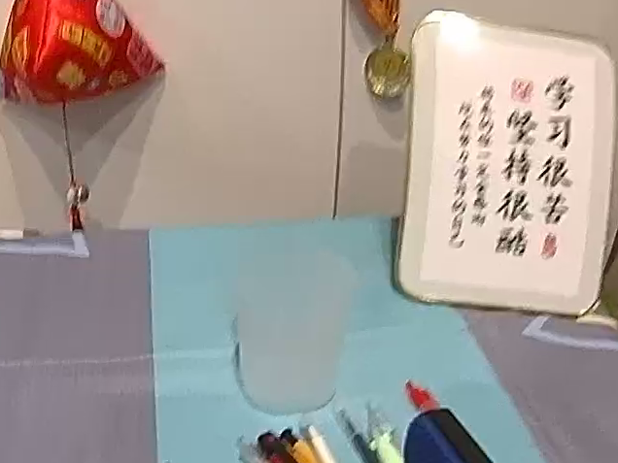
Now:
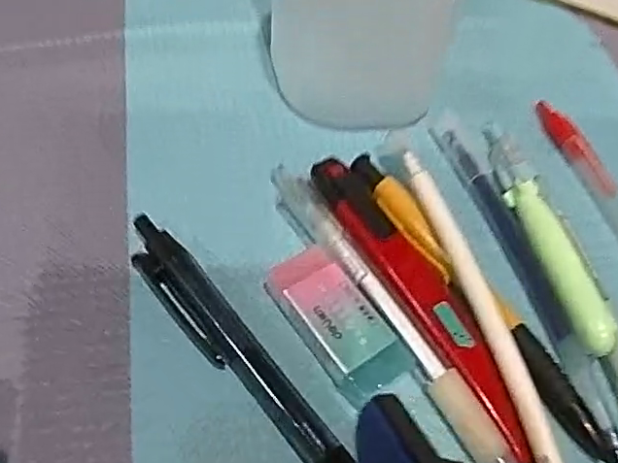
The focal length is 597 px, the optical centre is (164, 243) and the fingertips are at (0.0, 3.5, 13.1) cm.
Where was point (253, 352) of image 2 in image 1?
out of view
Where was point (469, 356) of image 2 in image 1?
out of view
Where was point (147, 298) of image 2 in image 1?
out of view
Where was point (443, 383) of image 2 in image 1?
out of view
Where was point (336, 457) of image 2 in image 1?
out of view
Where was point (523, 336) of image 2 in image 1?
out of view
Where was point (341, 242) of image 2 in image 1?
out of view
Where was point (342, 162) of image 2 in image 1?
[274, 434]
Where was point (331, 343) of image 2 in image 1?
out of view
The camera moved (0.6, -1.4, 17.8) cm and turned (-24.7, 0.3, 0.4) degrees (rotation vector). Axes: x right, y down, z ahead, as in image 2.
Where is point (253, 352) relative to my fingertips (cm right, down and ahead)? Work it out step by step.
In image 1: out of view, so can't triangulate
Depth by eye: about 16.8 cm
Right of the camera = (x - centre x) * depth / focal length = (253 - 164) * 16.8 / 597 = 2.5 cm
Down from the camera = (y - centre y) * depth / focal length = (352 - 243) * 16.8 / 597 = 3.1 cm
Offset = (right, down, depth) - fingertips = (2.5, 3.1, 16.8) - (0.0, 3.5, 13.1) = (2.5, -0.4, 3.7) cm
Between the fingers? no
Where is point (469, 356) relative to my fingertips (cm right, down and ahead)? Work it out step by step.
In image 1: out of view, so can't triangulate
Depth by eye: about 15.6 cm
Right of the camera: about 8.9 cm
Down from the camera: about 3.3 cm
Offset = (right, down, depth) - fingertips = (8.9, 3.3, 15.6) - (0.0, 3.5, 13.1) = (8.9, -0.2, 2.5) cm
Between the fingers? no
